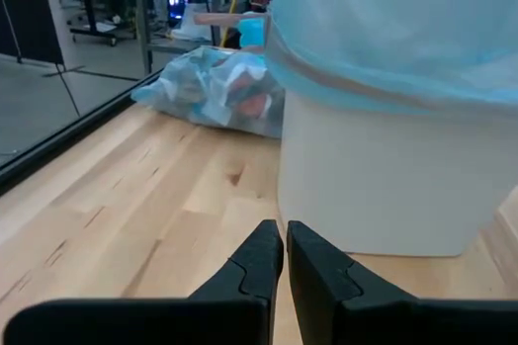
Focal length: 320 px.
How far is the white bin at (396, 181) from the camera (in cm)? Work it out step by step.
Actual span: about 17.8 cm
Edge pixels: (281, 166), (506, 196)
Span in the image = sqrt((506 - 281)^2 + (196 - 166)^2) = 227 px
Depth = focal length * actual span / span in the image = 320 * 17.8 / 227 = 25.1 cm
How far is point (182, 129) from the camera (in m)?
0.480
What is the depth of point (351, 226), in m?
0.280
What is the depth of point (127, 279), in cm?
26.1
